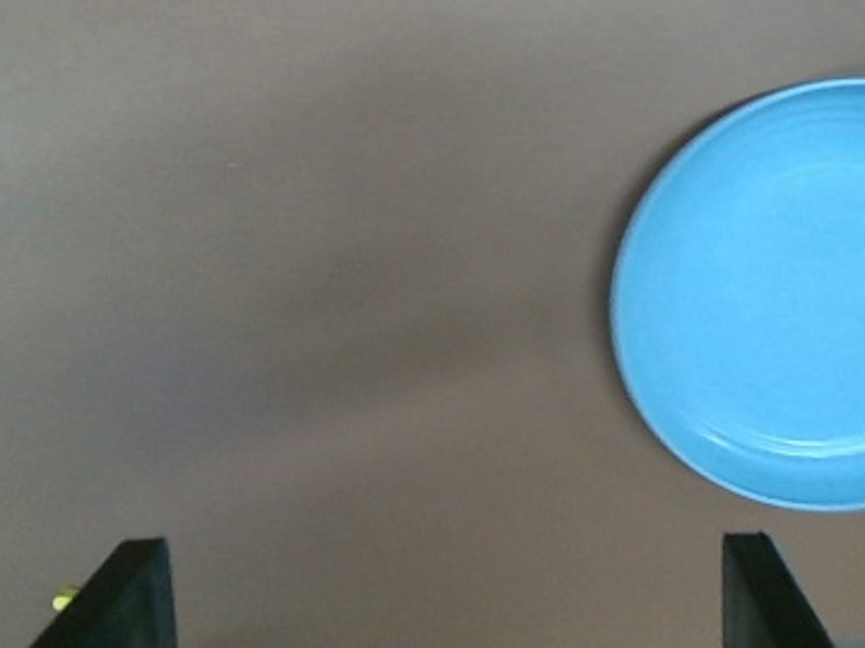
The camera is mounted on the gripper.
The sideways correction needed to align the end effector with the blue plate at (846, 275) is 16.3 centimeters right.
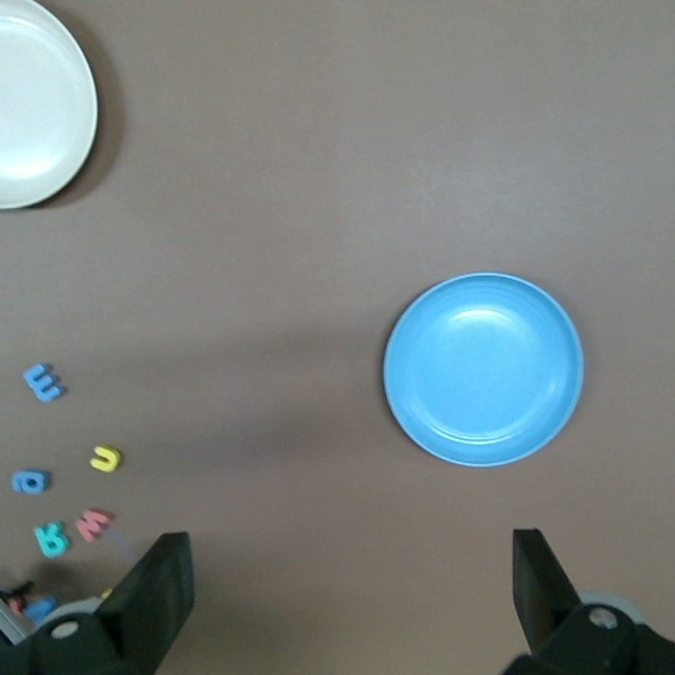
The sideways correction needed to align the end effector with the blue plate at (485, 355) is 11.3 centimeters right.
